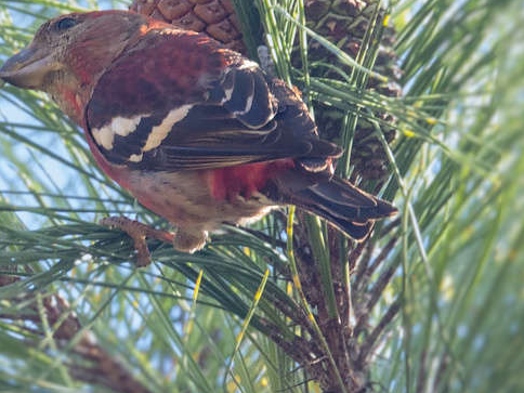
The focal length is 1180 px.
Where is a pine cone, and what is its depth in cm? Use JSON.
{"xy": [345, 28], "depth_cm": 39.0}
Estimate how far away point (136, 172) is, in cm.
44.0
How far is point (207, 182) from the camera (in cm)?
43.6
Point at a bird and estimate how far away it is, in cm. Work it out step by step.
Pixel: (186, 127)
Edges: (30, 42), (371, 227)
Size in pixels = sqrt((371 - 30)**2 + (227 - 42)**2) = 388 px
Real size ~ 14.3 cm
Distance from the camera = focal length * real size / size in pixels = 1180 * 14.3 / 388 = 43.5 cm
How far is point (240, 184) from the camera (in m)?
0.424
